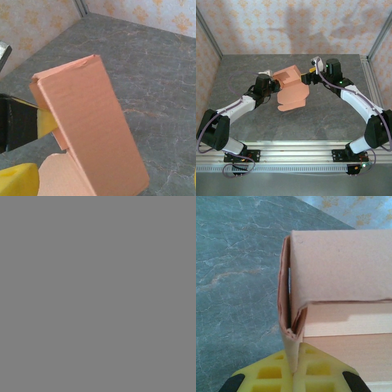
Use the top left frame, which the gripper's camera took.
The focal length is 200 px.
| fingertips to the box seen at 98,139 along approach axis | 3.6cm. |
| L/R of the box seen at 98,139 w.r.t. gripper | Left. |
